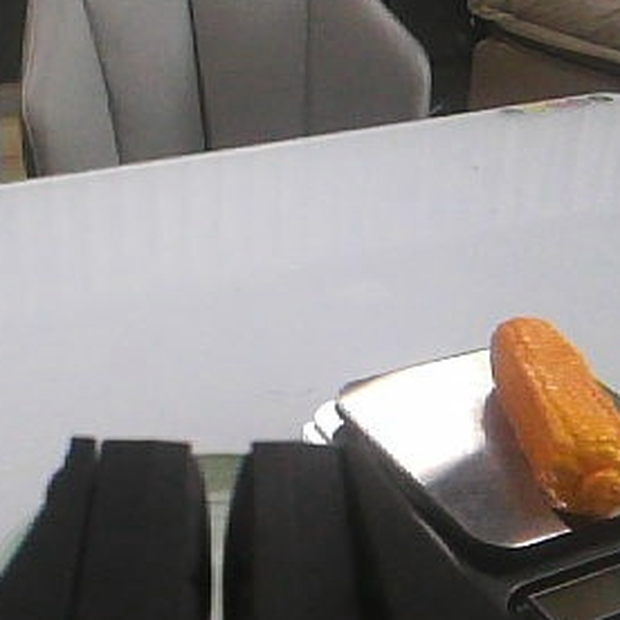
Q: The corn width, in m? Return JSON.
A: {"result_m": 0.043}
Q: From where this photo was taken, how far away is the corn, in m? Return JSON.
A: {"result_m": 0.468}
